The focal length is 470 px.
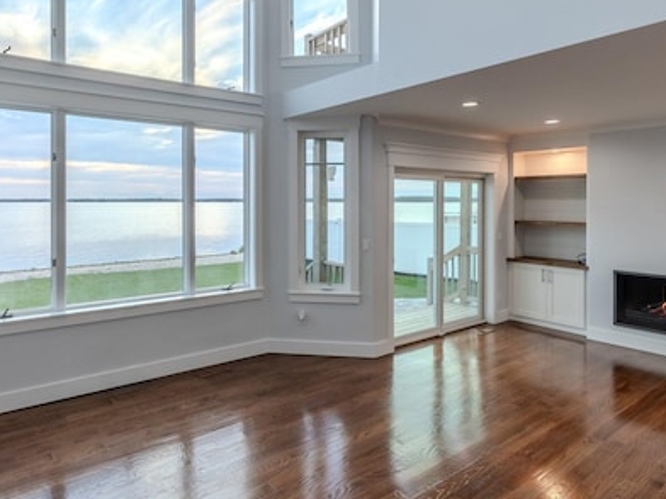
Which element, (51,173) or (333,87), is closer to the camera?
(51,173)

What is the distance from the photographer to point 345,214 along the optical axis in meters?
4.98

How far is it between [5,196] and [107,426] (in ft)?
6.29

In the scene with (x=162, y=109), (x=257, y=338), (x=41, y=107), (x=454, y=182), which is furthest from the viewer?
(x=454, y=182)

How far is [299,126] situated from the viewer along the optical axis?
4.84 metres

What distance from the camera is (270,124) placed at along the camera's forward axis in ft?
15.8

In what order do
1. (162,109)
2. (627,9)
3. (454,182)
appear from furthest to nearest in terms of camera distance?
(454,182), (162,109), (627,9)

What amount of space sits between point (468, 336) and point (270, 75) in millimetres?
3820

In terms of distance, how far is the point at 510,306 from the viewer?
678cm

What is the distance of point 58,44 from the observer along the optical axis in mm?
3501

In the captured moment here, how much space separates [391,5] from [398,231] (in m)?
2.57

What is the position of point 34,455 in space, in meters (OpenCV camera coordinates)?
(-1.90, 1.30, 2.91)

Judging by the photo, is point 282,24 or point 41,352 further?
point 282,24

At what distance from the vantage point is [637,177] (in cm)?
551

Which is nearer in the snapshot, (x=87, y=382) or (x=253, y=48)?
(x=87, y=382)

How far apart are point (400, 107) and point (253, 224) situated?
1.85 metres

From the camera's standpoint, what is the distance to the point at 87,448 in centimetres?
302

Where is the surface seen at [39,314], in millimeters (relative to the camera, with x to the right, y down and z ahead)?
(-2359, 522, 3593)

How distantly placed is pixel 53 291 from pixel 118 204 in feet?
2.91

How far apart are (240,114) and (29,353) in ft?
9.31

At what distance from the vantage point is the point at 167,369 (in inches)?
170

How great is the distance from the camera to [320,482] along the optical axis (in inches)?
109

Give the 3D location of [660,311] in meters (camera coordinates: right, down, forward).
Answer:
(3.46, 0.63, 5.53)
